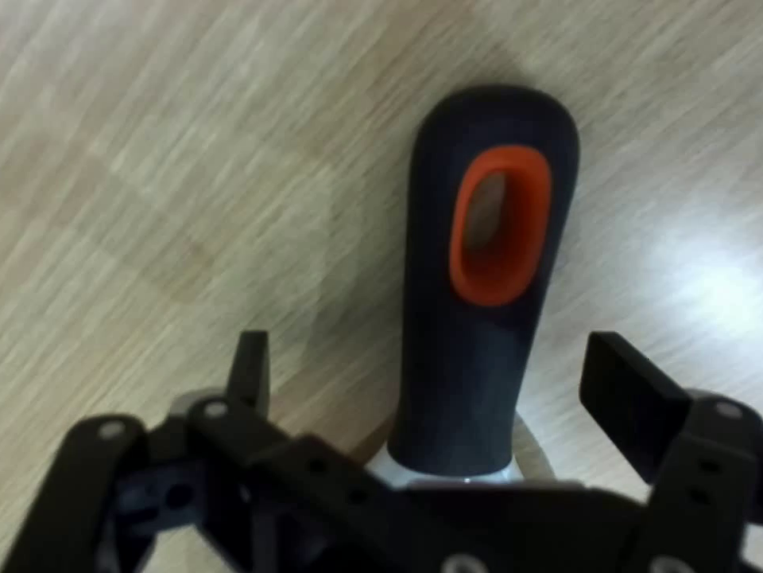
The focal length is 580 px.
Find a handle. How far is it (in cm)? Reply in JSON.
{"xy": [498, 128], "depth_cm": 12.3}
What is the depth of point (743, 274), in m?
0.164
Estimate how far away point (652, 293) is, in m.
0.168
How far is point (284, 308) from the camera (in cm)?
17.1
